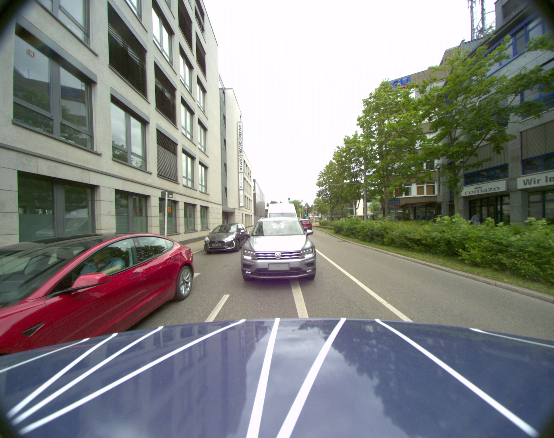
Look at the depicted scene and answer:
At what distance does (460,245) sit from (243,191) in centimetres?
2782

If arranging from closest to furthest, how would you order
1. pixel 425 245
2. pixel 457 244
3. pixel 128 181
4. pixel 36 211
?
pixel 36 211 < pixel 457 244 < pixel 425 245 < pixel 128 181

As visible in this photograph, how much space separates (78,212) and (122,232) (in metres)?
16.2

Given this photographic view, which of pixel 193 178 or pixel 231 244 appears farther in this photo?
pixel 193 178

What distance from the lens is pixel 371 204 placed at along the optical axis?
53.2 metres

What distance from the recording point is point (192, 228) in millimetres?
14608

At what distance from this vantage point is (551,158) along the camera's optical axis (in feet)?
35.9

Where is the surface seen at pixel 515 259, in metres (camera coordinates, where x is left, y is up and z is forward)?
(-5.48, -0.88, 4.48)

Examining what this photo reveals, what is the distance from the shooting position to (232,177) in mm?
28105

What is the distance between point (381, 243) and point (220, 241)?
8339 millimetres

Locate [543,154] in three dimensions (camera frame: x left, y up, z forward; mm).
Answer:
(-15326, 3834, 11228)

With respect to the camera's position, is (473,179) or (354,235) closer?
(354,235)

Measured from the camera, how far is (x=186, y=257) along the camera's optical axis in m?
4.42

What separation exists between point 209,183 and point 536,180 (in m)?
22.2

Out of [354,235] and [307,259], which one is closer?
[307,259]

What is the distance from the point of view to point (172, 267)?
3675mm

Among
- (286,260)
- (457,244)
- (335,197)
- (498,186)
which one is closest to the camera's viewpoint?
(286,260)

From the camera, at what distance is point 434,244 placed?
22.9 feet

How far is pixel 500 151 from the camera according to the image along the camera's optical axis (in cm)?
1208

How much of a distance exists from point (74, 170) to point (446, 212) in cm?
2707

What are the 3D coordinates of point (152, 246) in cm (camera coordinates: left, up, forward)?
(229, -45, 355)

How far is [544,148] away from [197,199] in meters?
21.9

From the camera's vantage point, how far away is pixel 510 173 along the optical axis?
41.9 ft
